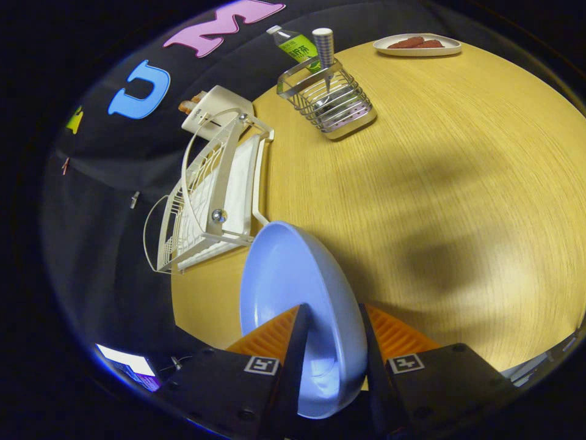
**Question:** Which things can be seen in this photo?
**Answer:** A bowl, dish rack, wire basket, bottle, plate, table, gripper and letters

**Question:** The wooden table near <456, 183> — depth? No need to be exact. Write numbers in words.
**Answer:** five inches

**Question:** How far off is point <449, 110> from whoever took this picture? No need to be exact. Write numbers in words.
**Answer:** six inches

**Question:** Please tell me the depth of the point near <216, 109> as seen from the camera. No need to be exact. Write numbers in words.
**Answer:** fifteen inches

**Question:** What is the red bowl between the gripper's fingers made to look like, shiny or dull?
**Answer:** The bowl isn't red; it's light blue, with a fairly smooth surface.

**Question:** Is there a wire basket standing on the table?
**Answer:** Yes, a metal one.

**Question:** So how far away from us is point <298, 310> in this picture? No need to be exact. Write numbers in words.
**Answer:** five inches

